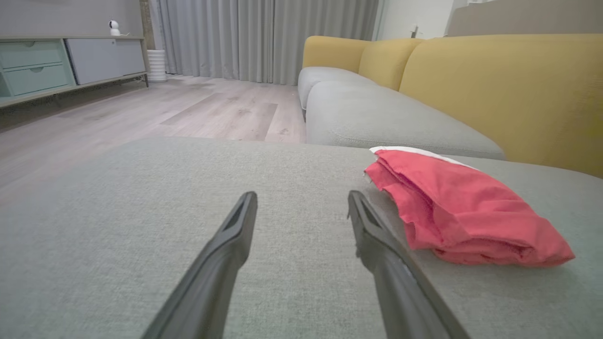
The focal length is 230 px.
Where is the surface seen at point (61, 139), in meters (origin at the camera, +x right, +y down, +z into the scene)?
(-1.305, -0.221, 1.197)

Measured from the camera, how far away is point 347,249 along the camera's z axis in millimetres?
210

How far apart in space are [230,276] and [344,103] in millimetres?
882

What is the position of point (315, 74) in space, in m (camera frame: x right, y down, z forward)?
(0.120, -0.884, 1.919)

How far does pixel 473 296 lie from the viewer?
18.0cm

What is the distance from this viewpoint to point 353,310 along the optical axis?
0.17 m

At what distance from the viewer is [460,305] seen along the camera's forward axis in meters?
0.17

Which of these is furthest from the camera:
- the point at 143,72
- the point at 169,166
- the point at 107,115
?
the point at 143,72

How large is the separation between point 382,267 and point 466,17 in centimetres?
196.2

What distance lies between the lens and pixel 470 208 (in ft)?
0.71

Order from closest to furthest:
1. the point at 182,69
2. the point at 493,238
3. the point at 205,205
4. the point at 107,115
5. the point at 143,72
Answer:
the point at 493,238, the point at 205,205, the point at 107,115, the point at 143,72, the point at 182,69

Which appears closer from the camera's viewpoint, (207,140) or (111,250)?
(111,250)

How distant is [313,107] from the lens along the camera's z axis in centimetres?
114.4

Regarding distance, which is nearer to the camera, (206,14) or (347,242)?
(347,242)

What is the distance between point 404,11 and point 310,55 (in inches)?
41.38

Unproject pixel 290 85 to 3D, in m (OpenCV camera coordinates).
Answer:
(-0.166, -1.427, 3.488)

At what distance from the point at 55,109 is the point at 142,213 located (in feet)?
7.29

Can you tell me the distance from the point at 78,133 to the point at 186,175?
1527 mm

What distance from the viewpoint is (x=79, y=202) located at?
0.25 metres

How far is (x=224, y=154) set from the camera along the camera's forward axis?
0.37m

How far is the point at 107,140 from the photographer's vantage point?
123.8 centimetres

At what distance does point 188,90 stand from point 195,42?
1.24 m

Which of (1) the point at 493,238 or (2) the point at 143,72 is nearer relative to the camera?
(1) the point at 493,238
